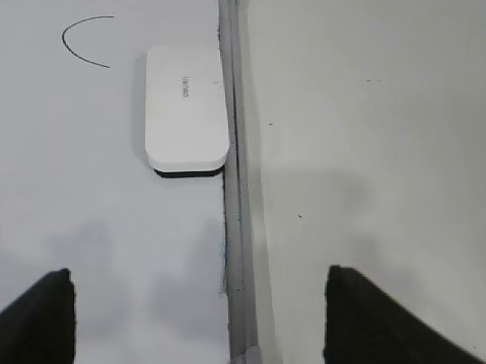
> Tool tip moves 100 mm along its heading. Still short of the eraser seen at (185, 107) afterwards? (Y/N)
Y
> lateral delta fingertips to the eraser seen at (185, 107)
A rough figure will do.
left by 4 mm
